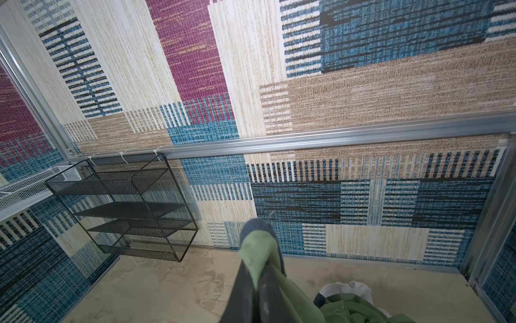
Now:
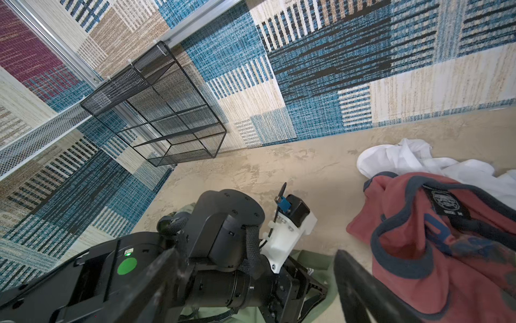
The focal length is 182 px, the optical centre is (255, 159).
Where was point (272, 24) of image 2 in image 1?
[259, 168]
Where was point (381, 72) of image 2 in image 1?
[334, 220]
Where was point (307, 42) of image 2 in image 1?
[283, 186]
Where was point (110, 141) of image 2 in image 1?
[59, 216]
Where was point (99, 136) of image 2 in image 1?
[47, 210]
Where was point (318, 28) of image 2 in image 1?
[292, 181]
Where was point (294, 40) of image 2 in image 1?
[273, 182]
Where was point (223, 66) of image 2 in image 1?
[211, 179]
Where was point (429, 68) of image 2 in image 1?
[364, 227]
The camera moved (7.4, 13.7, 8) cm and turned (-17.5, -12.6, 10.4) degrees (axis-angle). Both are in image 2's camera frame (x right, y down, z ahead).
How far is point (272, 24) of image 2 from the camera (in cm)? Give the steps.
Match in image 1: (259, 168)
Lens distortion: small, but non-square pixels can throw off triangulation
Estimated depth ≈ 40.5 cm
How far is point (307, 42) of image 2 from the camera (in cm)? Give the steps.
Match in image 1: (283, 186)
Lens distortion: small, but non-square pixels can throw off triangulation
Estimated depth ≈ 41.3 cm
